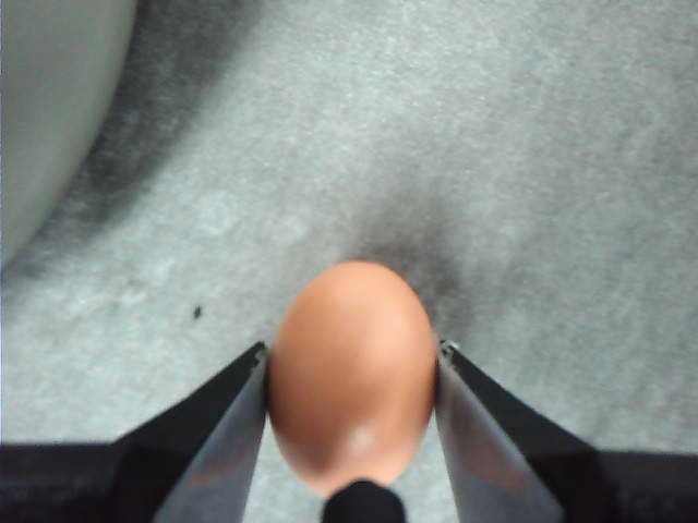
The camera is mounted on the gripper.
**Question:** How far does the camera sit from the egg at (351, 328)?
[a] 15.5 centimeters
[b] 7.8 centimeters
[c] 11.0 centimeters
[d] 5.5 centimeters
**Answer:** c

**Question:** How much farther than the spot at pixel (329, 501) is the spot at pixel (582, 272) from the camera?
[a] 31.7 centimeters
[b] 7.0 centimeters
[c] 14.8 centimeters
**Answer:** b

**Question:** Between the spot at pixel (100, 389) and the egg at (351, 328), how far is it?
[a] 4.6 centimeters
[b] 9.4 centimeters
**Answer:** b

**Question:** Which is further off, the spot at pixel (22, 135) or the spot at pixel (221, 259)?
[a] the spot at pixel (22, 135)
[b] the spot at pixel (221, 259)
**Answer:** b

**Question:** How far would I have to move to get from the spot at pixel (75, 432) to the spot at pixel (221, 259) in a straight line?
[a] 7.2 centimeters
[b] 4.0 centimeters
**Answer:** a

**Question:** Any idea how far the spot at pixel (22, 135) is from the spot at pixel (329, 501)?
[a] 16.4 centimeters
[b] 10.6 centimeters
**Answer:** b

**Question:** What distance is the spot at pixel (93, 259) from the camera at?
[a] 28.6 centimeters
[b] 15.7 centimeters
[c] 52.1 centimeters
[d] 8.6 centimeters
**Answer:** b

